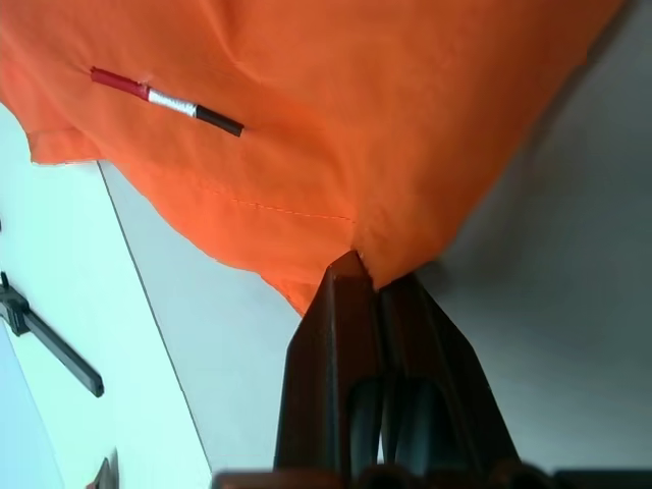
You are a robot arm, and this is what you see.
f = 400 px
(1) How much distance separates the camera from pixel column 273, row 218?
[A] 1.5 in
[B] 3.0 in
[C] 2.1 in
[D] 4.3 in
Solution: D
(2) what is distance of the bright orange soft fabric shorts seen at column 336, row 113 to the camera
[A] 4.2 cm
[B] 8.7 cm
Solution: B
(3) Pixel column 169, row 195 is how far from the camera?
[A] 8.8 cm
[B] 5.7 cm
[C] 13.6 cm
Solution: C
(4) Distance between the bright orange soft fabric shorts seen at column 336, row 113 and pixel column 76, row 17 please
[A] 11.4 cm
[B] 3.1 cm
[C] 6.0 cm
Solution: A
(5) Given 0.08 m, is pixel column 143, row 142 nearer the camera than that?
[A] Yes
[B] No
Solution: B
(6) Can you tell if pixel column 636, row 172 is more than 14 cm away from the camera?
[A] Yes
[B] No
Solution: B
